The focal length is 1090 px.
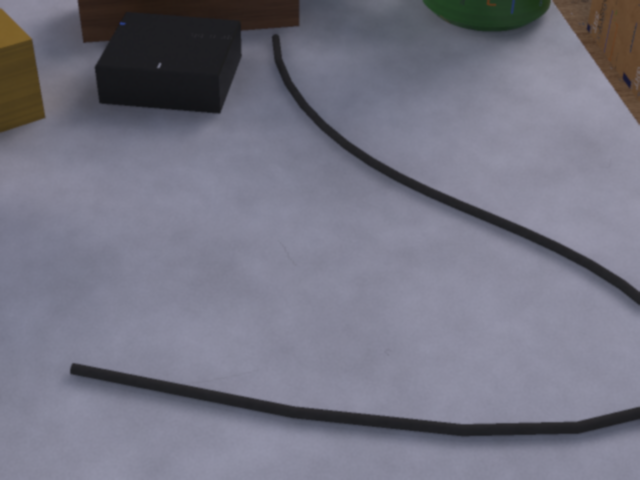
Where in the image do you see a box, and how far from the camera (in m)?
(169,62), 0.521 m

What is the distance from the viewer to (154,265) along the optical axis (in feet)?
1.439

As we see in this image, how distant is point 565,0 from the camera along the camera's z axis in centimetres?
268.3

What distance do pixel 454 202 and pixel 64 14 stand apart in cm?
26.5

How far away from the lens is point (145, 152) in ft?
1.642

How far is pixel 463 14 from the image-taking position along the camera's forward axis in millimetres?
587

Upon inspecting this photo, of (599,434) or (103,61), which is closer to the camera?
(599,434)

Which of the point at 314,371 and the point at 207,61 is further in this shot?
the point at 207,61

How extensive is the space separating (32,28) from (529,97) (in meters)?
0.269

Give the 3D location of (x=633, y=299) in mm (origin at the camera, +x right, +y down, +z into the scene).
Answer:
(123, 23, 425)

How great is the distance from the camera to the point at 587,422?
0.372 meters

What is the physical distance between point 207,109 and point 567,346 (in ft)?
0.706

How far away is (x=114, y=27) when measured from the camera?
1.891ft

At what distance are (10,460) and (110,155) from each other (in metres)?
0.178

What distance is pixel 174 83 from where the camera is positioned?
0.518m

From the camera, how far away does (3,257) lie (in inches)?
17.36

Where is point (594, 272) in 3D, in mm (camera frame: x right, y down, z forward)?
(111, 13, 437)

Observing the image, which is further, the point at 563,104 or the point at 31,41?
the point at 563,104
